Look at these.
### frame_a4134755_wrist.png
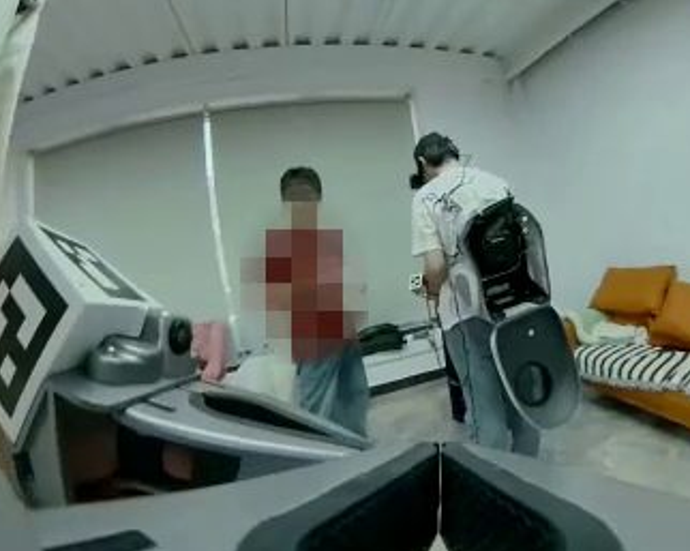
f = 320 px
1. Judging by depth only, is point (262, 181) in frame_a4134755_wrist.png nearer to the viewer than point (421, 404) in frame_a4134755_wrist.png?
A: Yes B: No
B
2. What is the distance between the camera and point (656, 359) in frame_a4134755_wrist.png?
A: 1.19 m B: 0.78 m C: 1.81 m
A
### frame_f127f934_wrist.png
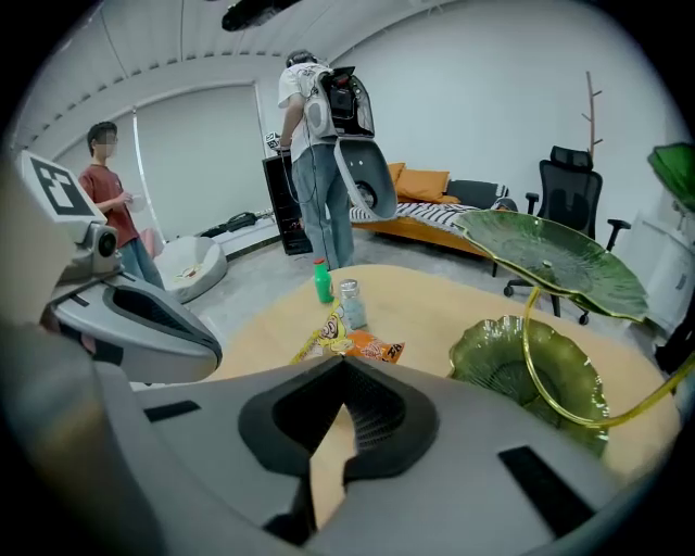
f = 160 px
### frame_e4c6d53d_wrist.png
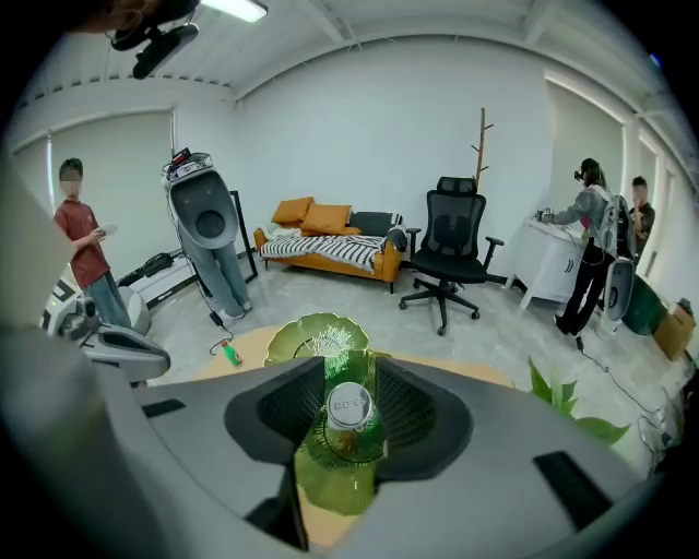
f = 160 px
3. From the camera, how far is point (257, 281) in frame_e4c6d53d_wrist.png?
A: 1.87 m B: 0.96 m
A
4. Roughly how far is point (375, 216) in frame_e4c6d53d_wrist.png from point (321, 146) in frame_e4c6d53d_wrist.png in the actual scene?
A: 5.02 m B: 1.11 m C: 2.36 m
B
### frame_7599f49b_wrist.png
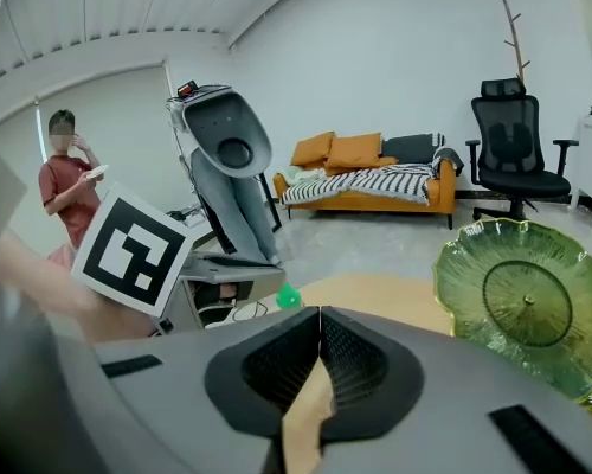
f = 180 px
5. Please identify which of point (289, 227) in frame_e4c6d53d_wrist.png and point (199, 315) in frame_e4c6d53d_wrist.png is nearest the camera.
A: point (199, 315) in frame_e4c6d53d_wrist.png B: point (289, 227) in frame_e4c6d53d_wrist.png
A
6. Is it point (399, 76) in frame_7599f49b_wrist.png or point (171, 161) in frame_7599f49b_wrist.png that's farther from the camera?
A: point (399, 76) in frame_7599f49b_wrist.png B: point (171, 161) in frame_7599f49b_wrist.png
B
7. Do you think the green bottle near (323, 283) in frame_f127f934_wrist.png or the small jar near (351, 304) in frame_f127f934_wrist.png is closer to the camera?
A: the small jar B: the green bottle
A
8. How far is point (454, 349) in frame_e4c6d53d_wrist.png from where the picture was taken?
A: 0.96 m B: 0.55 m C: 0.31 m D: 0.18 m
A
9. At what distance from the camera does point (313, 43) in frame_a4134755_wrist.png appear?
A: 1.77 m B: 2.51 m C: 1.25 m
B
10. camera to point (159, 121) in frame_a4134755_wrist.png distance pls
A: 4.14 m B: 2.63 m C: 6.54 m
B
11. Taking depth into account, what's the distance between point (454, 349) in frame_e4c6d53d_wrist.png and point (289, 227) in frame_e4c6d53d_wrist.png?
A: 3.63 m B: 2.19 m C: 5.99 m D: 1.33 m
B
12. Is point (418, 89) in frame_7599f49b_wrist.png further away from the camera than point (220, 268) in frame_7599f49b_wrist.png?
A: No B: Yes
B
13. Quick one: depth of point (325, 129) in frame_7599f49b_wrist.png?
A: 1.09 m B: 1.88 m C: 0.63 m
B
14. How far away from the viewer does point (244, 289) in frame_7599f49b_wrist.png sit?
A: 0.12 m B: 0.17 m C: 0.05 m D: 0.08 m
B
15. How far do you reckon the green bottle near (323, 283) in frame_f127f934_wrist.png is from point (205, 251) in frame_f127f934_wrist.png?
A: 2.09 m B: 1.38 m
A
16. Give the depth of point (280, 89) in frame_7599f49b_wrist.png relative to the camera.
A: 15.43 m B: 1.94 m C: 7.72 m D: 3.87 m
B
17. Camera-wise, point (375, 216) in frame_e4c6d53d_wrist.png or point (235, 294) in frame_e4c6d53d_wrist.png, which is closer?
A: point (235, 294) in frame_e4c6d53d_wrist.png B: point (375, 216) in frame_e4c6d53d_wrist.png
A
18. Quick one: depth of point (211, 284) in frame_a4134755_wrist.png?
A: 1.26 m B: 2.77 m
B
